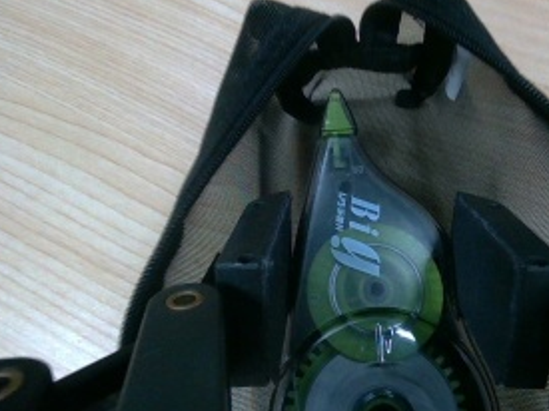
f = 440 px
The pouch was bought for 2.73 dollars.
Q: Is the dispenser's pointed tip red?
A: No, the pointed tip is green.
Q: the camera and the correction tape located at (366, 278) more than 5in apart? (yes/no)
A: No.
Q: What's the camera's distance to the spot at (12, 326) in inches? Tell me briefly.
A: It's roughly 7.1in from the lens.
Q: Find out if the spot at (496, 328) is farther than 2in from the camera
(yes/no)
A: Yes.
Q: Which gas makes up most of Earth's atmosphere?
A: Nitrogen makes up most of Earth's atmosphere.
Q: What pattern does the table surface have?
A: It has a light wood-grain pattern with fine streaks.
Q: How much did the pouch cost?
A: 2.73 dollars
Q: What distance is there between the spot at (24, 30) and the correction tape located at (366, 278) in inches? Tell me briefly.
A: 9.1in or so.
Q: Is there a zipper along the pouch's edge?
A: Yes, a dark zipper runs along the pouch's edge.
